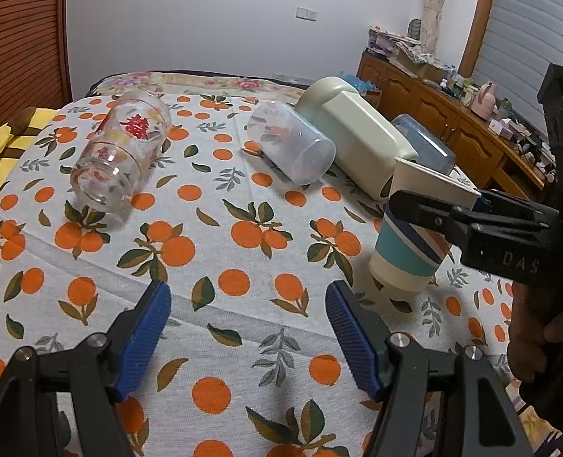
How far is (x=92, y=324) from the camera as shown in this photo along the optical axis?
0.126 meters

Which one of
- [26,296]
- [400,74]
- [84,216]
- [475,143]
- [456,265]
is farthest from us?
[400,74]

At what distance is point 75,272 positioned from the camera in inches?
5.64

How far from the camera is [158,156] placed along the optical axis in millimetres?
247

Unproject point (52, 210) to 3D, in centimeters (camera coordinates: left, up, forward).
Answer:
(18.7, 1.2, 16.7)

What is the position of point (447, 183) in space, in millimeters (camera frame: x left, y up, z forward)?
(-101, 25, 142)

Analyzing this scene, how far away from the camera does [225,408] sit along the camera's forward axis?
0.121 m

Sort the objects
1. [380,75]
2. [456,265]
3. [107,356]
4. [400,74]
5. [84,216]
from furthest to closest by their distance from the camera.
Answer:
[380,75]
[400,74]
[456,265]
[84,216]
[107,356]

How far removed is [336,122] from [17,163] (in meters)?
0.349

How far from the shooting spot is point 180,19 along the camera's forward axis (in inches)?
56.76

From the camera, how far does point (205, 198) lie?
0.223 meters

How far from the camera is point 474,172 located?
1216 mm

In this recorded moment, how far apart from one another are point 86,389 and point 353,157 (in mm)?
270

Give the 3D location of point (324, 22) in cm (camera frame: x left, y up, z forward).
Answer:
(-40.0, 163.2, 173.2)

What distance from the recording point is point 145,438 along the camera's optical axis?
0.095 m

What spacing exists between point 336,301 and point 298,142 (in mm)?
166

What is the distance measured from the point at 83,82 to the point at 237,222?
2.296 meters

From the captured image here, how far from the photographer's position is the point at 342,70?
2.094 m

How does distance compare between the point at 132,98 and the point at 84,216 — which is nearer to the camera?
the point at 84,216

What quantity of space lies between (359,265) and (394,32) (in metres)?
2.638

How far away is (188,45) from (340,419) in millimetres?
2208

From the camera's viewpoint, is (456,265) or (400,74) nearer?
(456,265)

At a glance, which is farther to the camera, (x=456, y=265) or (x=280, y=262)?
(x=456, y=265)
